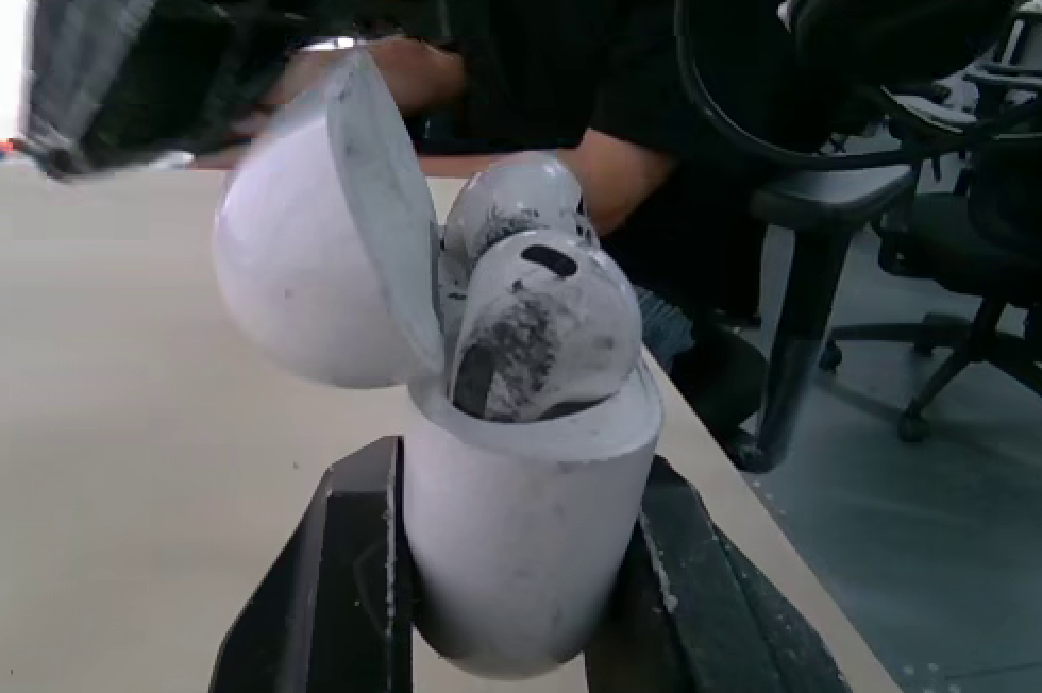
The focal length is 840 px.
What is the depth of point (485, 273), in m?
0.065
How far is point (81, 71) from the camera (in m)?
0.075
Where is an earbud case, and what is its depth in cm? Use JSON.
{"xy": [517, 541], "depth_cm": 6.4}
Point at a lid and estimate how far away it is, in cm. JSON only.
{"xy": [317, 251], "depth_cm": 5.7}
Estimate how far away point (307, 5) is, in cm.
8.5
